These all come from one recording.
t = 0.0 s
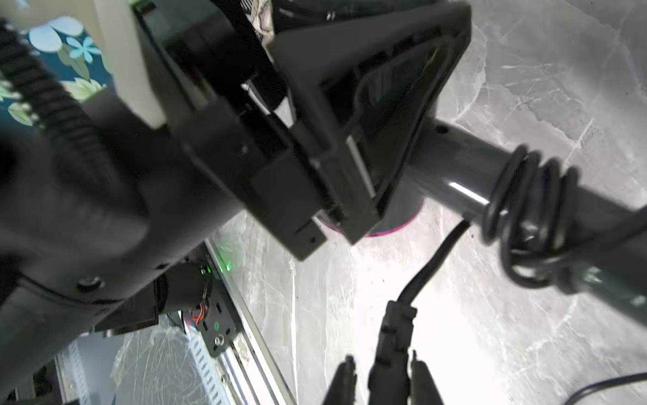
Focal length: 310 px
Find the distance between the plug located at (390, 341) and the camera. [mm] The camera sees the plug located at (390, 341) at a depth of 94mm.
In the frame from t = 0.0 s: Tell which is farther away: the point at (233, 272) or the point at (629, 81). Given the point at (233, 272) and the point at (629, 81), the farther one from the lens is the point at (233, 272).
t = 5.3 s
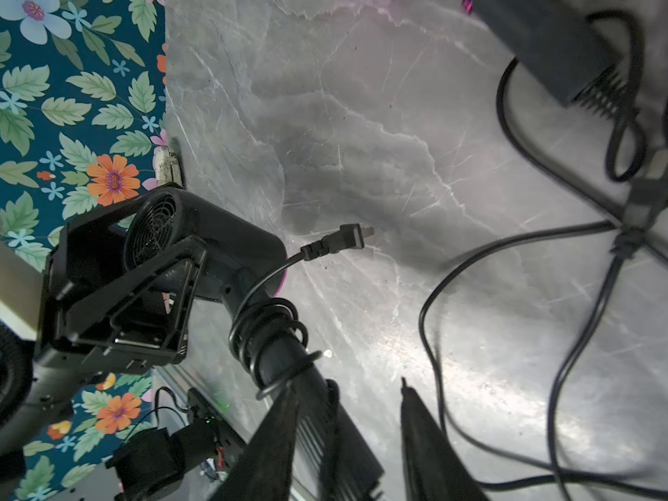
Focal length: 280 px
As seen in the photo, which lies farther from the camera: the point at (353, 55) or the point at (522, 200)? Between the point at (522, 200) and the point at (353, 55), the one that lies farther from the camera is the point at (353, 55).
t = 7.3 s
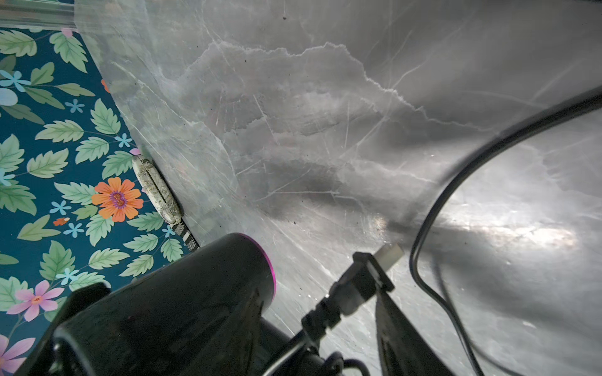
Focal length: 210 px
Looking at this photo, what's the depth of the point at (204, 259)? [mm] Relative to the camera, the point at (204, 259) sits at a depth of 163mm.
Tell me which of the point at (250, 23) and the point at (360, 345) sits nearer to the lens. Of the two, the point at (250, 23) and the point at (360, 345), the one nearest the camera is the point at (250, 23).
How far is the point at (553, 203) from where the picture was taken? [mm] Along the camera's viewing axis, the point at (553, 203) is 103mm out.
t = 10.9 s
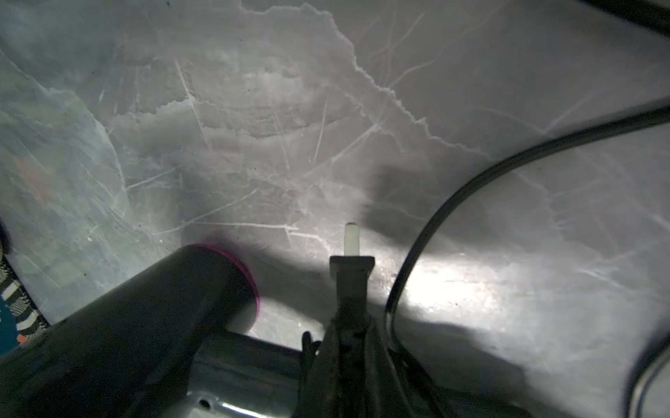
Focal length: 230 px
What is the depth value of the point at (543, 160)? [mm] From where the picture was taken, the point at (543, 160) is about 91mm away.
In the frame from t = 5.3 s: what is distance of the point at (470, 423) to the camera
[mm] Looking through the camera, the point at (470, 423) is about 240mm away.
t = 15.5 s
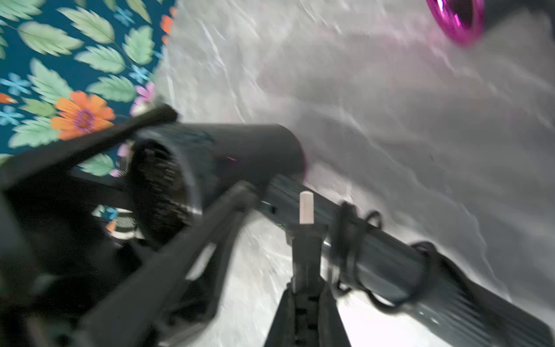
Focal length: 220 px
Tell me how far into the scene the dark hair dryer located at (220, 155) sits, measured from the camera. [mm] The dark hair dryer located at (220, 155) has a depth from the camera of 138mm.
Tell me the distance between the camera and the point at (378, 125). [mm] From where the picture was taken, the point at (378, 125) is about 194mm away.
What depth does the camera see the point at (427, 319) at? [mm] The depth at the point at (427, 319) is 95mm.
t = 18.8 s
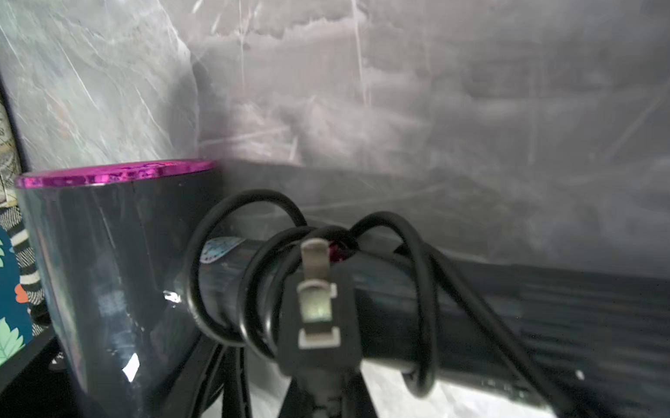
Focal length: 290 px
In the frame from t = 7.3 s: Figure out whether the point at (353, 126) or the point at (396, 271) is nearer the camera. Depth-wise, of the point at (396, 271) and the point at (353, 126), the nearer is the point at (353, 126).
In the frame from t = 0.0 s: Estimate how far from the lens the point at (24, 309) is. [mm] In camera coordinates, the point at (24, 309) has a depth of 108mm.
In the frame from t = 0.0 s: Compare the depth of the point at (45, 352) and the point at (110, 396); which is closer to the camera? Of the point at (45, 352) and the point at (110, 396), the lower depth value goes to the point at (45, 352).
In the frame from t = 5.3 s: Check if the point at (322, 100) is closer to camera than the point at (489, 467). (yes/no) No
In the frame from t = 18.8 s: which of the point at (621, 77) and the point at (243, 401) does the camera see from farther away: Of the point at (621, 77) and the point at (243, 401), the one sitting further away is the point at (243, 401).
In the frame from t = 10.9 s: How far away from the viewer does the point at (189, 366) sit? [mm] The point at (189, 366) appears at a camera distance of 117mm.
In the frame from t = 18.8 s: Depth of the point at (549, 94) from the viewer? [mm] From the lens, the point at (549, 94) is about 86mm away.
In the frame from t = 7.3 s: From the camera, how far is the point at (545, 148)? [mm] The distance from the camera to the point at (545, 148) is 97mm.
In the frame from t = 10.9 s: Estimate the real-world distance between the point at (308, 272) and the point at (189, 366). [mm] Going straight from the point at (308, 272) to the point at (189, 366) covers 71mm.
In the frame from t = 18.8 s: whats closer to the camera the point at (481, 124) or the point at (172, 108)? Between the point at (172, 108) and the point at (481, 124), the nearer to the camera turns out to be the point at (481, 124).
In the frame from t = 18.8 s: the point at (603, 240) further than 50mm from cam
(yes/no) Yes
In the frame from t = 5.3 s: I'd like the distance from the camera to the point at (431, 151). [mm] Along the camera's viewing axis, the point at (431, 151) is 242mm out.
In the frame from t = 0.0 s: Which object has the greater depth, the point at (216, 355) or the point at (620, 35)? Out of the point at (216, 355) and the point at (620, 35), the one further from the camera is the point at (216, 355).
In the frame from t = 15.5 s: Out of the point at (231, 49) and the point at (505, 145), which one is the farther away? Of the point at (231, 49) and the point at (505, 145), the more distant from the viewpoint is the point at (231, 49).
